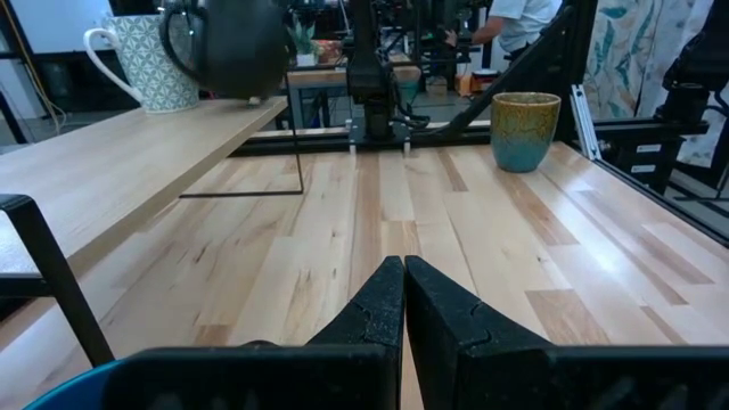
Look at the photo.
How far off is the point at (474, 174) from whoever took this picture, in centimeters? around 62.7 cm
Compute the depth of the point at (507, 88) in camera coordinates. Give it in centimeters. around 72.6 cm
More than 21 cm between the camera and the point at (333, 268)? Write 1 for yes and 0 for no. 1
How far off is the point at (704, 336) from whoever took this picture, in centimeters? around 29.7 cm
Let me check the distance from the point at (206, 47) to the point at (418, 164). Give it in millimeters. around 403 mm
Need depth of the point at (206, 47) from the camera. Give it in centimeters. around 39.3 cm
